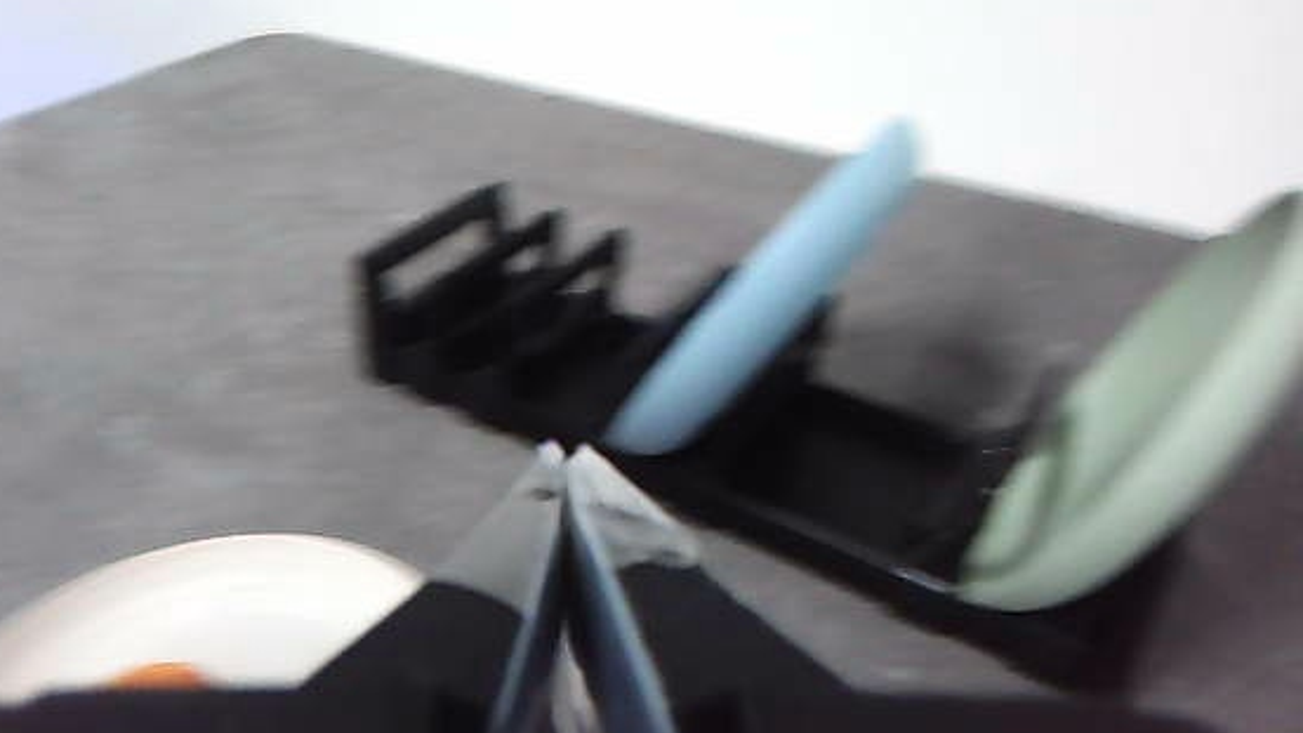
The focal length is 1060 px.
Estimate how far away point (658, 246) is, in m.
0.72
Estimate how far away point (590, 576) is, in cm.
10.3
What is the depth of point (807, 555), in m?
0.47
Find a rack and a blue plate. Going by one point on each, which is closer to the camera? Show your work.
Rack: at (505, 317), depth ~ 53.2 cm
Blue plate: at (762, 307), depth ~ 40.6 cm
Depths: 40.6 < 53.2
Closer: blue plate
